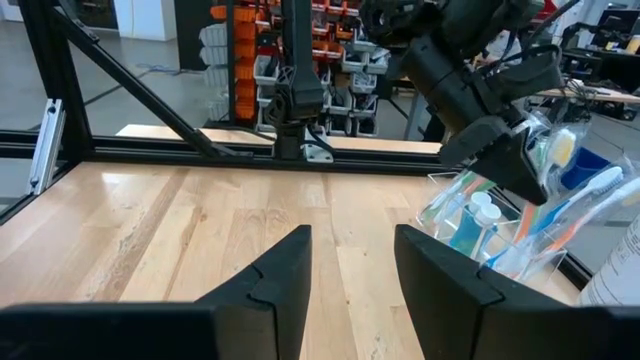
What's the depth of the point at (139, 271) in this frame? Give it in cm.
The camera is separated from the point at (139, 271) by 35.7cm.
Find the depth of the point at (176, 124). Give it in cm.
The range from the camera to the point at (176, 124) is 53.9cm.
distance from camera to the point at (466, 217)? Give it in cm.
Seen from the camera, the point at (466, 217) lies at a depth of 40.3cm.
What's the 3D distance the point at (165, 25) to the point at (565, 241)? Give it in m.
The direct distance between the point at (165, 25) and the point at (565, 241) works out to 5.294m.
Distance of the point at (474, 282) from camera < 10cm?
yes
